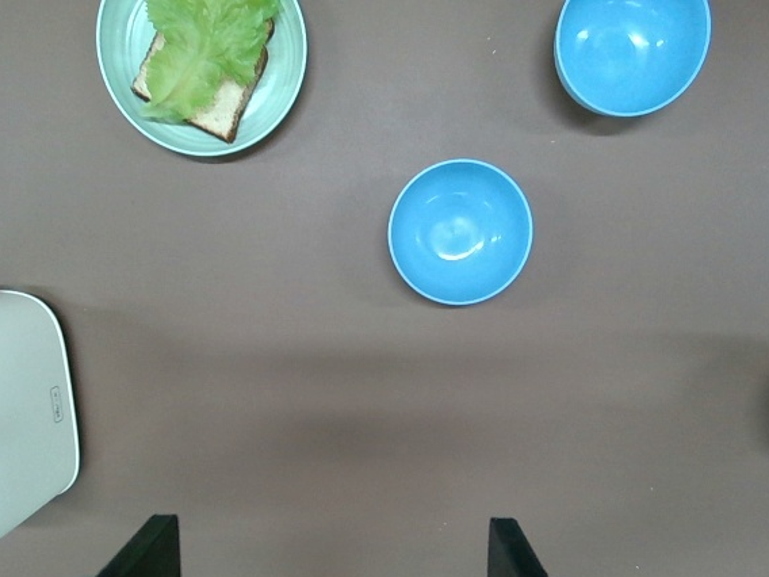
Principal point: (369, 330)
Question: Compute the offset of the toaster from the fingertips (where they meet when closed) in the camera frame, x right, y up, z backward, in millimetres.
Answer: [-310, -39, -293]

